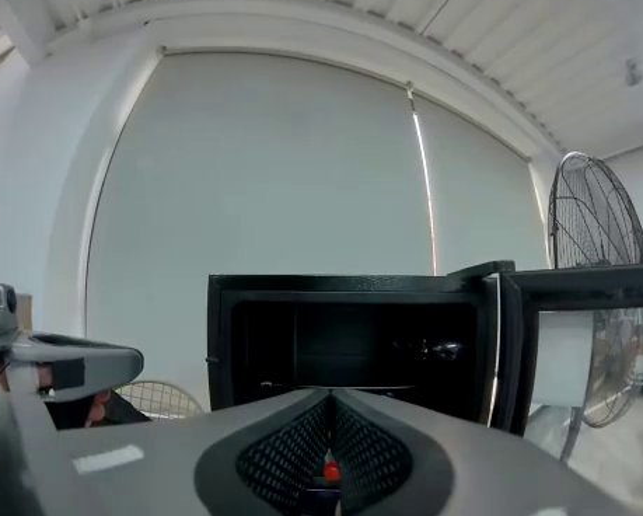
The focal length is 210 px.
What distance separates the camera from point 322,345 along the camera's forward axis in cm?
52.2

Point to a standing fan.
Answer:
[597, 236]

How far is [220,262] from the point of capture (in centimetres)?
85.8

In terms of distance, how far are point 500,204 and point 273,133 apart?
5.737 ft

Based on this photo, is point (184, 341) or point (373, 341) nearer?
point (373, 341)

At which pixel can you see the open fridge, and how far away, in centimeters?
(350, 334), 52.8 centimeters

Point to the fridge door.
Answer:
[631, 342]

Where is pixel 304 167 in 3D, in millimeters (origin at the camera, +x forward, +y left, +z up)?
(1030, 85, 450)

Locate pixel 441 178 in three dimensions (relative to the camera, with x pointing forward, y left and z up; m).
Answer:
(1.258, -0.783, 0.541)

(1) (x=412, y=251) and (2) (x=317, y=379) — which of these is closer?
(2) (x=317, y=379)

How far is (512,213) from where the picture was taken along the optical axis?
1.438m

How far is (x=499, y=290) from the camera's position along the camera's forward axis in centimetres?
19.5

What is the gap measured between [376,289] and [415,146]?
4.508ft

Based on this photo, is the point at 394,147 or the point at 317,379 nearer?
the point at 317,379

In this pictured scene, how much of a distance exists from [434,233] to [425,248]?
0.436 feet

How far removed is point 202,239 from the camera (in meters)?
0.856

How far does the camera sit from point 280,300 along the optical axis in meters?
0.255

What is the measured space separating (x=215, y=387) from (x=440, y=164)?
1.627 m

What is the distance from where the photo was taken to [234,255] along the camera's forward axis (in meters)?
0.877

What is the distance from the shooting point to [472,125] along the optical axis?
4.956 ft
